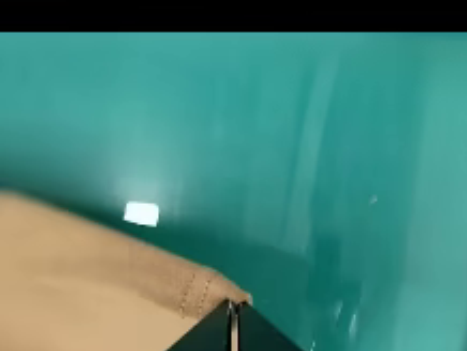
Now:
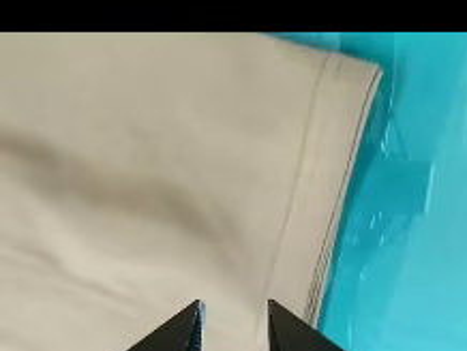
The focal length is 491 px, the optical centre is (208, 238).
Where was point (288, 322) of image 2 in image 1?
on the gripper
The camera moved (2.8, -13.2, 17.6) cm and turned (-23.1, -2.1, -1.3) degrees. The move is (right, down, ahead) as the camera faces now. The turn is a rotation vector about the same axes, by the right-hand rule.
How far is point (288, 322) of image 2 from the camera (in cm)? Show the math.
Same point in image 1: it moves with the camera, so can't triangulate
Depth by eye ≈ 14.8 cm
